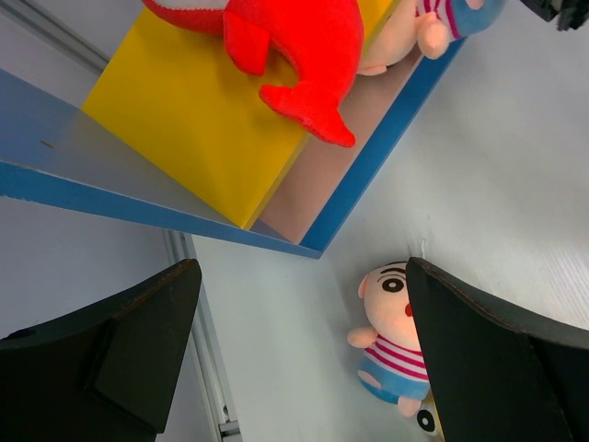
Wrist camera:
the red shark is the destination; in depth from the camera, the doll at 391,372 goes closer
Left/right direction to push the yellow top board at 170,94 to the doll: right.
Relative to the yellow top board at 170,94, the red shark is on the right in the image.
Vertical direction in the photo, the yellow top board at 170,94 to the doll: down.
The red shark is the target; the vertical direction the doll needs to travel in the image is up.
